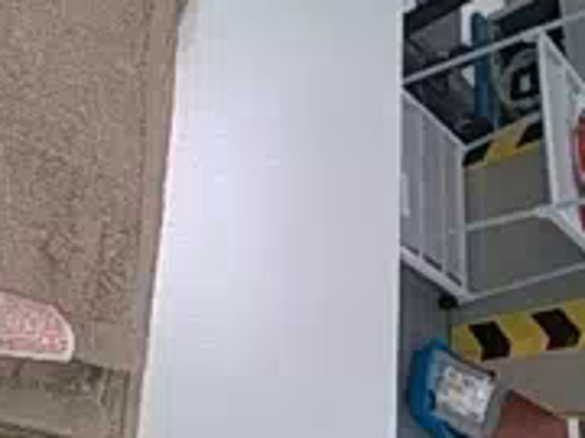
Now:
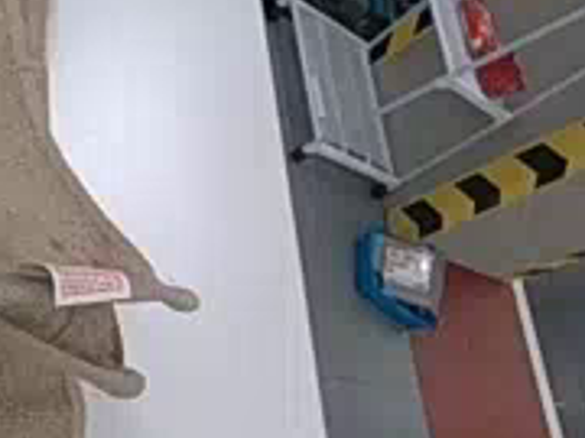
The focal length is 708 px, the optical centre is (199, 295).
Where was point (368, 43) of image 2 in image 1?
[465, 146]
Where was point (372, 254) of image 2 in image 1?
[429, 370]
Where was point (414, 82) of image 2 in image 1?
[511, 205]
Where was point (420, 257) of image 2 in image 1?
[480, 385]
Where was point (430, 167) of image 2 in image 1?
[508, 290]
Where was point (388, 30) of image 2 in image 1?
[489, 137]
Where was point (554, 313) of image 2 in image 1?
out of view
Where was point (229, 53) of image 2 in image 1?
[356, 249]
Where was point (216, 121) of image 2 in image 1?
[326, 349]
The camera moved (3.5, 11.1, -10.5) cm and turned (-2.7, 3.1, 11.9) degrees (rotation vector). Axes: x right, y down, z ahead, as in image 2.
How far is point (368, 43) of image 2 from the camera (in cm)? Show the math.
In image 1: (465, 146)
Lens distortion: small
With the camera's turn undone = (465, 146) rotated by (2.7, -3.1, -11.9) degrees = (386, 66)
Disparity in y = 66 - 43 = 23 px
Pixels from centre = 66 - 295 = -229 px
Depth = (focal length × move down - pixels from centre × move ahead) / disparity = (708 × 11.1 - (-229) × (-10.5)) / 23 = (7858.8 - 2404.5) / 23 = 5454.3 / 23 = 237.1 cm
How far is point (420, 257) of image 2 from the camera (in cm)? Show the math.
In image 1: (480, 385)
Lens distortion: small
With the camera's turn undone = (480, 385) rotated by (2.7, -3.1, -11.9) degrees = (445, 296)
Disparity in y = 296 - 257 = 39 px
Pixels from centre = 296 - 295 = 1 px
Depth = (focal length × move down - pixels from centre × move ahead) / disparity = (708 × 11.1 - 1 × (-10.5)) / 39 = (7858.8 - (-10.5)) / 39 = 7869.3 / 39 = 201.8 cm
